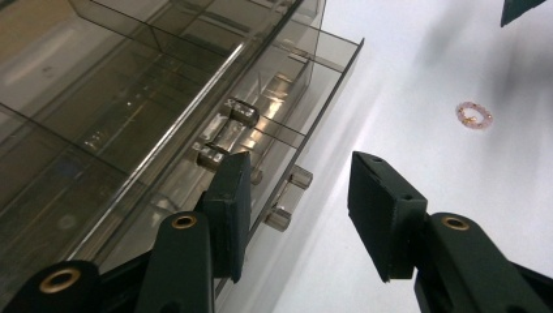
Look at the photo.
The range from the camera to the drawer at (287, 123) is 9.2 inches.
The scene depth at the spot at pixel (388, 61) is 10.5 inches.
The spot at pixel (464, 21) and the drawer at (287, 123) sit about 9.1 inches from each other.
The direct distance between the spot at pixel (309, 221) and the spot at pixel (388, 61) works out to 6.8 inches.
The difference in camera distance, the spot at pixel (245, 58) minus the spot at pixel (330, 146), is -4.0 inches.
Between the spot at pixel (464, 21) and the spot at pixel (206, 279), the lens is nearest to the spot at pixel (206, 279).
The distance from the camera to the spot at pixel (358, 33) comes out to 11.1 inches.
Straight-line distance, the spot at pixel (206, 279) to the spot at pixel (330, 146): 7.3 inches.
